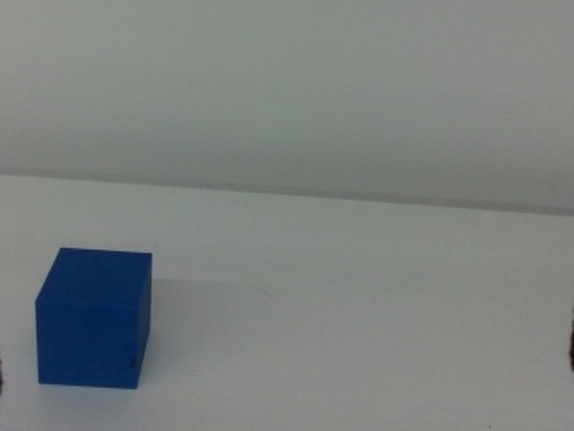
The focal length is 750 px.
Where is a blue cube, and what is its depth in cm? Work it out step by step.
Position in the image: (95, 297)
Opposite edges: (88, 384), (96, 249)
Size in the image = √((96 − 88)² + (384 − 249)²) = 135 px
True size ≈ 7.0 cm
Distance from the camera = focal length × true size ÷ size in the image = 750 × 7.0 ÷ 135 = 38.9 cm
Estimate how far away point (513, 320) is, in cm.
47.6
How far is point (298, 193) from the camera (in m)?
0.672
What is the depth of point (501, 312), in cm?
48.5
